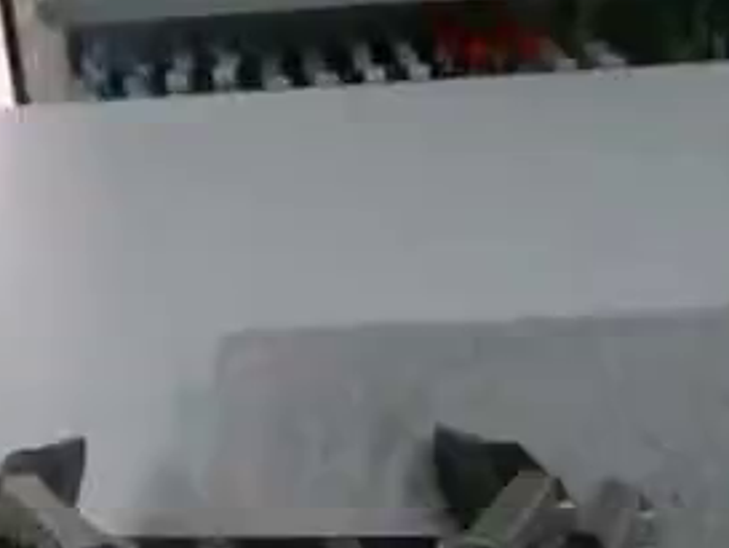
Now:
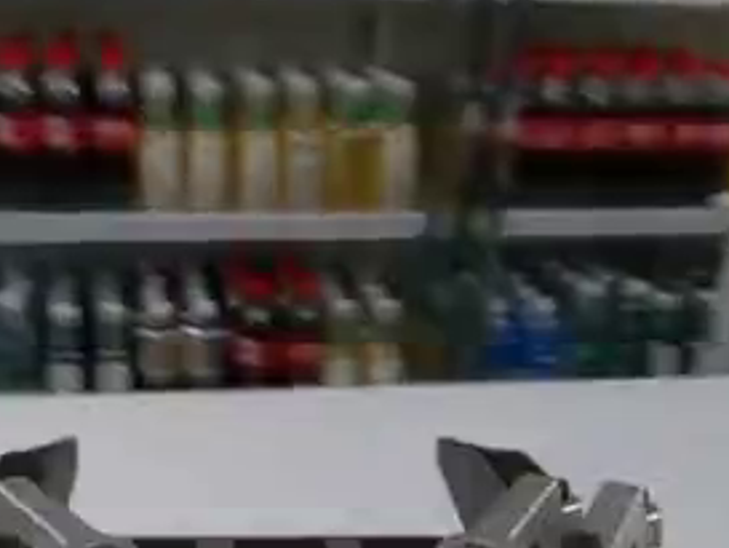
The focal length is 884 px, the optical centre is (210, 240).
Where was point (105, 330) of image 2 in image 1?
hidden
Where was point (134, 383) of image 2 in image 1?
hidden
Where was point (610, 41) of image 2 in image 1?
out of view
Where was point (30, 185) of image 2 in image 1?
out of view
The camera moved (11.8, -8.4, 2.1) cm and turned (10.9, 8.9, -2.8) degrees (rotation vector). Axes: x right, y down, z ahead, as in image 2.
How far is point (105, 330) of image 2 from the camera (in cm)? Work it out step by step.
In image 1: hidden, so can't triangulate
Depth by eye ~ 134.4 cm
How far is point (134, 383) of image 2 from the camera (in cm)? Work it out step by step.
In image 1: hidden, so can't triangulate
Depth by eye ~ 138.2 cm
